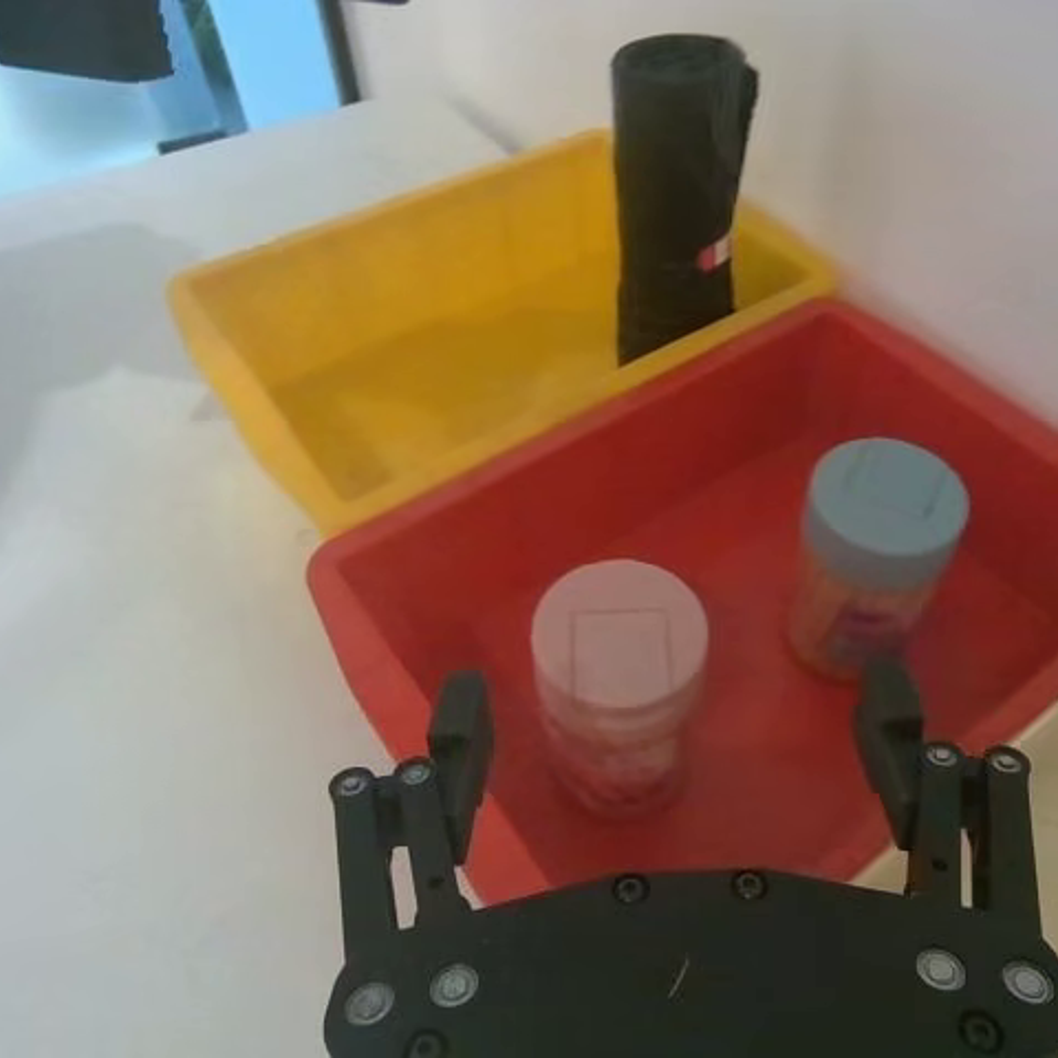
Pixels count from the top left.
How wide do my fingers need to spread to hold the blue-grey lid @ <884, 508>? Roughly is fine. Answer: 5 centimeters.
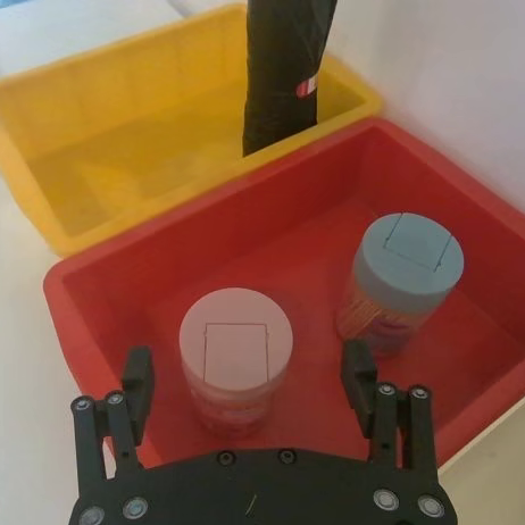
How wide do my fingers need to spread to hold the pink lid @ <235, 334>? Roughly is fine. Answer: 5 centimeters.
